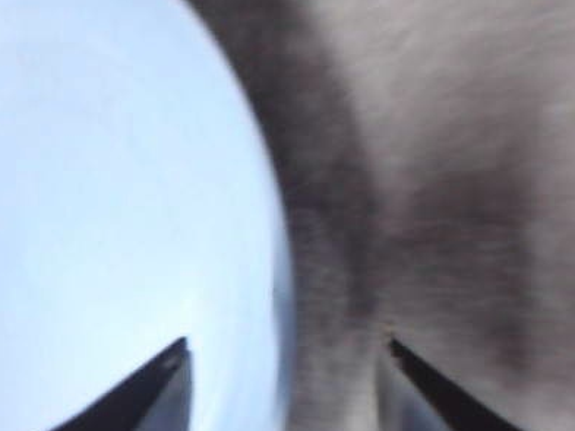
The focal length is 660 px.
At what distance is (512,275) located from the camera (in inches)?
5.43

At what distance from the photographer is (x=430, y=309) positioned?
14.6cm

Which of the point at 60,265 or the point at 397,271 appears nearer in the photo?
the point at 397,271

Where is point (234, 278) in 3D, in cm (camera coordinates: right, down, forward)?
(-1.3, 1.5, 16.0)

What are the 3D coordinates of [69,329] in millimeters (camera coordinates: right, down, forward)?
(-62, 32, 187)

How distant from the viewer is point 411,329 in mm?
148

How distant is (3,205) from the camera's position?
0.200m

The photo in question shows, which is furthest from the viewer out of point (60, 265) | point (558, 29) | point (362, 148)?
point (60, 265)

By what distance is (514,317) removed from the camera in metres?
0.138

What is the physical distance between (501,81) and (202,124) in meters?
0.071

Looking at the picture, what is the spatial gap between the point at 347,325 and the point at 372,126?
0.154 ft

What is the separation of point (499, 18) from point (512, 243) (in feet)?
0.155

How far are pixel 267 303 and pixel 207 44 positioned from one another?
6.5 centimetres

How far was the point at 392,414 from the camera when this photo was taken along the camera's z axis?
0.390 feet

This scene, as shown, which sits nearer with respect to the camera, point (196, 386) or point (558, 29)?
point (558, 29)

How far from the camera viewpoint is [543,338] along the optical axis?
135 millimetres

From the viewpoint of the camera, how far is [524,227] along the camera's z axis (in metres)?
0.137

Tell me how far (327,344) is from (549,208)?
0.059 m

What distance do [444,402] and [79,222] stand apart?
0.121 m

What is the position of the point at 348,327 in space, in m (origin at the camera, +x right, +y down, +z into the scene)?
(0.015, 0.027, 0.155)

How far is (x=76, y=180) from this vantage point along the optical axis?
0.610 ft

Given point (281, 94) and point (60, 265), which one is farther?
point (60, 265)

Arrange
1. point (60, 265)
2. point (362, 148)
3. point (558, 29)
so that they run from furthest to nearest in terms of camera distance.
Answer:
1. point (60, 265)
2. point (362, 148)
3. point (558, 29)
